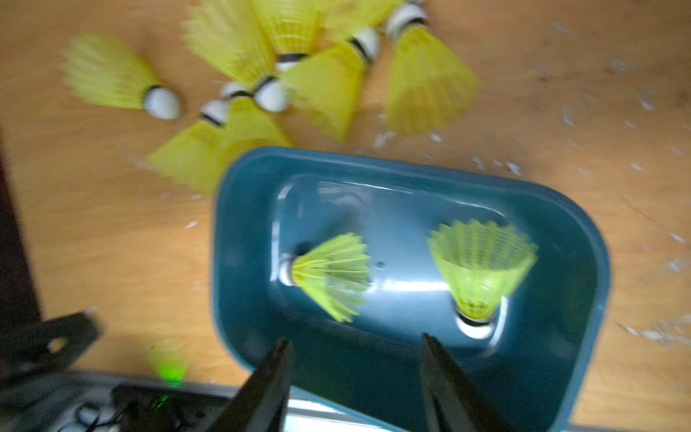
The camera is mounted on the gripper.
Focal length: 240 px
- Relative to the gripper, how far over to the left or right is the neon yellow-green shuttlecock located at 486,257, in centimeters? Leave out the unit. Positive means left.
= -9
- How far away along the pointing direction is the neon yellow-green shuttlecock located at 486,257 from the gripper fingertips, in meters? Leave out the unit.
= 0.07
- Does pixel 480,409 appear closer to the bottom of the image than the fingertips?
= yes
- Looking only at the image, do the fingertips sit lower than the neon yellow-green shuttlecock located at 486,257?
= yes
